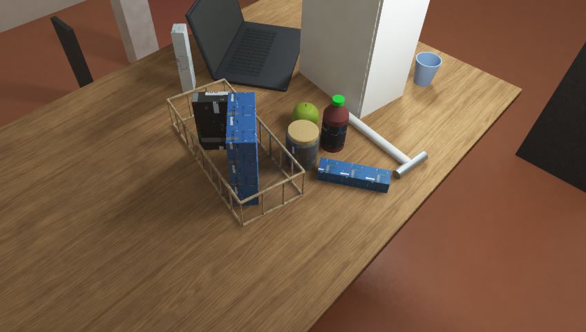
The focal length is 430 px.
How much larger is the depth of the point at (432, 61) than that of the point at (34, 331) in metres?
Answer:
0.52 metres
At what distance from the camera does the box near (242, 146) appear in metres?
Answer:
0.87 metres
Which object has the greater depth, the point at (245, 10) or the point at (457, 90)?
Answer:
The point at (245, 10)
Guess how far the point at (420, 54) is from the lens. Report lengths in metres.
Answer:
1.32 metres
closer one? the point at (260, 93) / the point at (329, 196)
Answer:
The point at (329, 196)
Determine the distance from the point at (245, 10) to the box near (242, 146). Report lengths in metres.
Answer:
0.93 metres
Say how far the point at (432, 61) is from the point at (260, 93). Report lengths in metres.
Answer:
0.55 metres
